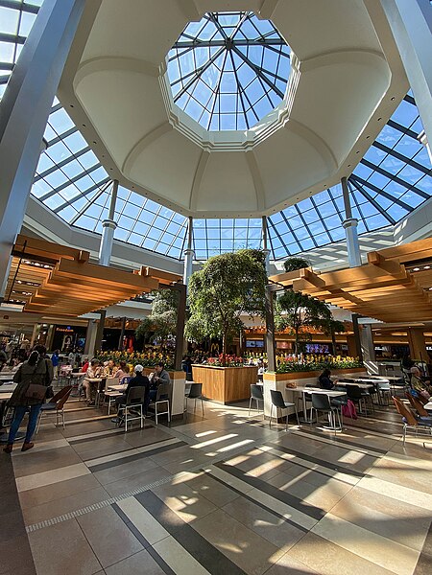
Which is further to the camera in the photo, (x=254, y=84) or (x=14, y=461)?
(x=254, y=84)

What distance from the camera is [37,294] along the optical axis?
700 centimetres

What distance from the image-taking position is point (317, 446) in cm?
451

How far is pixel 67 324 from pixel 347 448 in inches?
845

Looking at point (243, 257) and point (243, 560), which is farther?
point (243, 257)

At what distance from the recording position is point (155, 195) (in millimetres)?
15867

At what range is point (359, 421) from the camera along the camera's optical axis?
248 inches

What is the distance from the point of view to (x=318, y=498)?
2883mm

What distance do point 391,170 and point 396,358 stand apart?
13.4 m

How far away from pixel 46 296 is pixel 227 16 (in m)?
14.6

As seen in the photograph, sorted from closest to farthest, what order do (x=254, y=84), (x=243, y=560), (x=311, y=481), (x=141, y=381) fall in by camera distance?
(x=243, y=560) < (x=311, y=481) < (x=141, y=381) < (x=254, y=84)

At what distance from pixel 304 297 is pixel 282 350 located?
42.3ft

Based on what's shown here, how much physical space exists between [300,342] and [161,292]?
7962mm

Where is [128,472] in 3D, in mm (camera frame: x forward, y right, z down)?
(3354, -1164, 2462)

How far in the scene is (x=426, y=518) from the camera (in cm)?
258

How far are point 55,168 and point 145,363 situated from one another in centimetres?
1064

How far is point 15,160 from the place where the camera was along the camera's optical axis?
3154 millimetres

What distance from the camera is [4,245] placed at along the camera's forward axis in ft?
10.5

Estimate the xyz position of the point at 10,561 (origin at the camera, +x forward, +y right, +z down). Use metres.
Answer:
(1.94, -1.58, 2.10)

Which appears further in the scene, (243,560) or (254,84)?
(254,84)

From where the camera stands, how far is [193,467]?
11.7ft

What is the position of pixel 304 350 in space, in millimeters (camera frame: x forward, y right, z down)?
(19125, 6712, 4753)

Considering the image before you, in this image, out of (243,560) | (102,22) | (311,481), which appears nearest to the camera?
(243,560)
